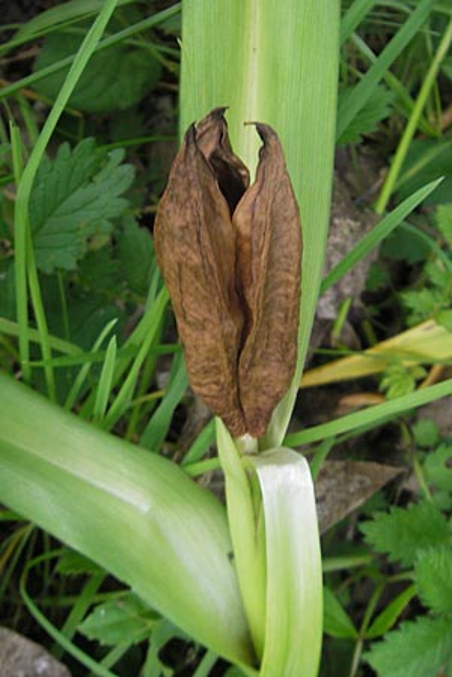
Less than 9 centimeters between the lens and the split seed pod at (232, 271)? No.
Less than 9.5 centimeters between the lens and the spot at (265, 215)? No.
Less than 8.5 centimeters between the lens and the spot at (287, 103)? No.
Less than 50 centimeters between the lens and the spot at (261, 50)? Yes.
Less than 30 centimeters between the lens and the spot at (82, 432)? Yes.
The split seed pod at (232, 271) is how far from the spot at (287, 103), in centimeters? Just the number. 3.9
